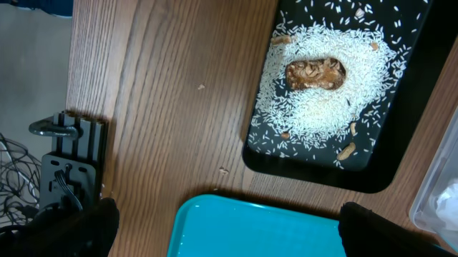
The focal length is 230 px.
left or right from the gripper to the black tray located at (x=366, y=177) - Right
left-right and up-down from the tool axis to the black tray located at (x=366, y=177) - 0.182m right and 0.120m down
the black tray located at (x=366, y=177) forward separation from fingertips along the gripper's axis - 0.177m
